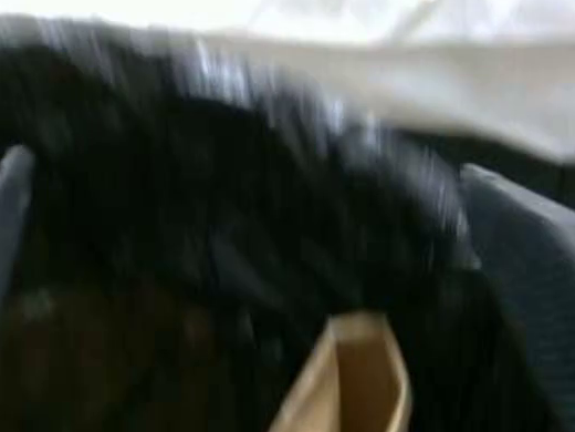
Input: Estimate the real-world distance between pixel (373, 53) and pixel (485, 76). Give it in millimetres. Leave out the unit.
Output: 85
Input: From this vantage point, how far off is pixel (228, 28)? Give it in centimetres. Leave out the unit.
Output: 42.6
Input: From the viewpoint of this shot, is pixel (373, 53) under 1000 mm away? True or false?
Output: True.
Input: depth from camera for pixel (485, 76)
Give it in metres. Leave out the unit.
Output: 0.438
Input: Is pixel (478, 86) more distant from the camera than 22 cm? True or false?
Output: True.
